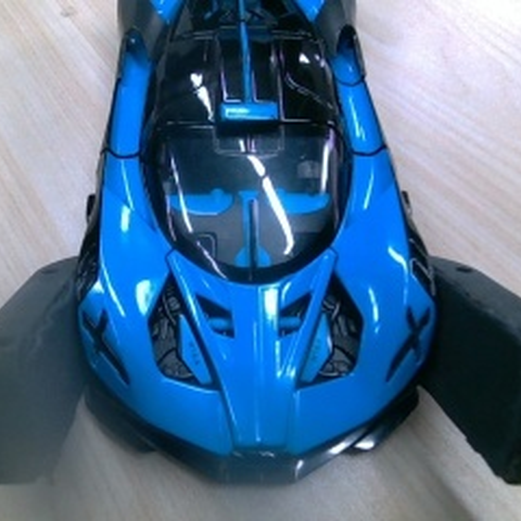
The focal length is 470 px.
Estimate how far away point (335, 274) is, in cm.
8.7
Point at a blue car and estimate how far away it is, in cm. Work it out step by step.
Position in the image: (255, 287)
Edge pixels: (85, 239), (420, 239)
Apparent size = 420 − 85 = 335 px
Real size ≈ 5.8 cm
Distance = focal length × real size ÷ apparent size = 470 × 5.8 ÷ 335 = 8.1 cm
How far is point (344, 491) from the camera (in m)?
0.09
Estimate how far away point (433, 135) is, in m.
0.14
